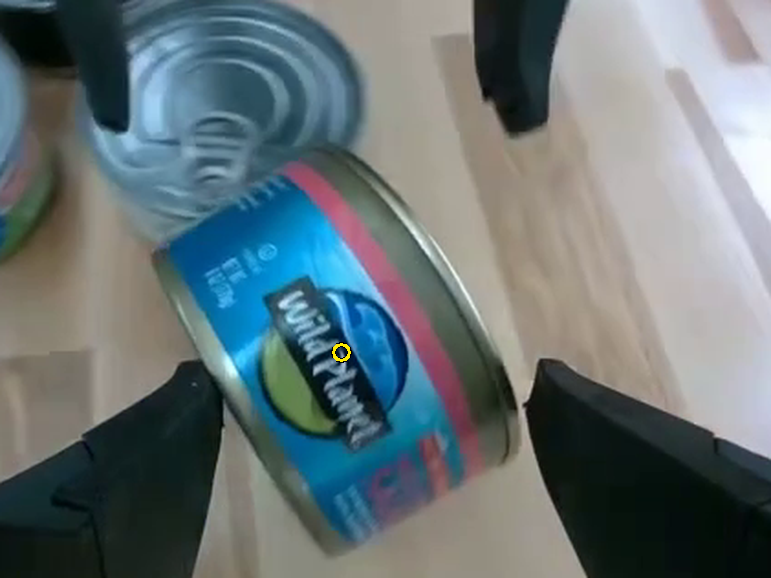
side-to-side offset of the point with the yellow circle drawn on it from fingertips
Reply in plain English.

0.6 centimetres to the left to line up with the point with the yellow circle drawn on it.

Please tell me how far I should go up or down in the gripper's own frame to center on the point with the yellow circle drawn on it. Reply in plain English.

Looks like 1.1 centimetres up.

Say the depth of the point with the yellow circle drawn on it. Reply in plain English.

The camera is 10.0 centimetres from the point with the yellow circle drawn on it.

